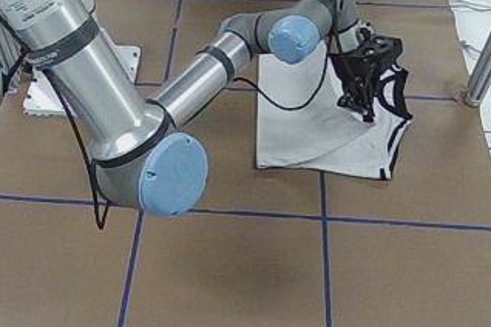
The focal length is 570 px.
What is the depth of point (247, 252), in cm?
118.7
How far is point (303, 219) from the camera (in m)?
1.24
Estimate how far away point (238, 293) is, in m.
1.13
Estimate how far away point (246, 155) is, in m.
1.34
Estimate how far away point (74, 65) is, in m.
0.68
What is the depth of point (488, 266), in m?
1.17
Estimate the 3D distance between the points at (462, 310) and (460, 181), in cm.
33.6
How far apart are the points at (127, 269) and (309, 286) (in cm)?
37.1
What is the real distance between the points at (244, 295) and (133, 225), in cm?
29.0
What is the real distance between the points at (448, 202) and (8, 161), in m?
1.01
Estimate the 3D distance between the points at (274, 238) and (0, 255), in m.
0.57
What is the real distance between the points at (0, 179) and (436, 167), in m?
1.00
